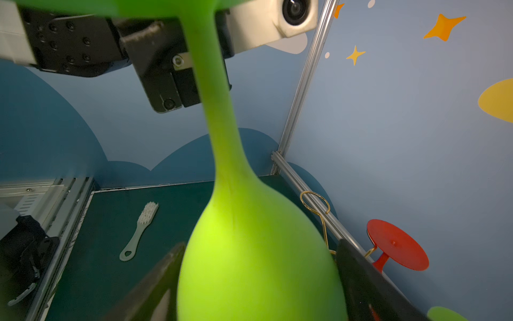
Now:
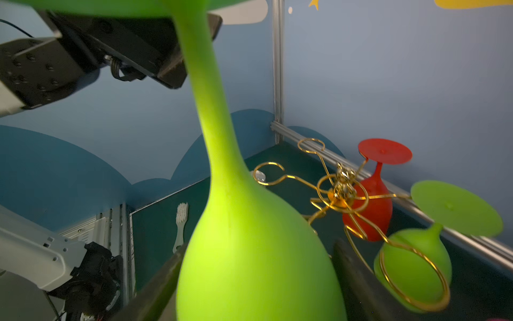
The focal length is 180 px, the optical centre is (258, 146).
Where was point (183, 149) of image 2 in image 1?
[176, 145]
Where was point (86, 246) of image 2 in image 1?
[18, 219]
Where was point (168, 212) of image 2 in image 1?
[134, 207]
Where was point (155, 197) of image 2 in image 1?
[127, 183]
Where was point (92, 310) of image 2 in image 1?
out of view
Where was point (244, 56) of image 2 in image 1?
[269, 79]
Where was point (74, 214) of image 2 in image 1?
[31, 170]
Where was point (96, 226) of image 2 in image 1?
[49, 192]
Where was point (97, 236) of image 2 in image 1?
[44, 204]
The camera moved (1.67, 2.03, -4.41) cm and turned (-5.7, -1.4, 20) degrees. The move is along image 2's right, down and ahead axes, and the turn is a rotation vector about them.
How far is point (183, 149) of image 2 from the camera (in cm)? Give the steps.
Match in image 1: (176, 145)
Lens distortion: small
With the camera's turn undone = (176, 145) rotated by (5.7, 1.4, -20) degrees = (183, 155)
Disparity in y = 155 - 149 = 6 px, too small to triangulate
Depth ≈ 72.3 cm
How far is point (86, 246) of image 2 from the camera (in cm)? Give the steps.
Match in image 1: (18, 219)
Lens distortion: small, but non-square pixels can throw off triangulation
Depth ≈ 37.4 cm
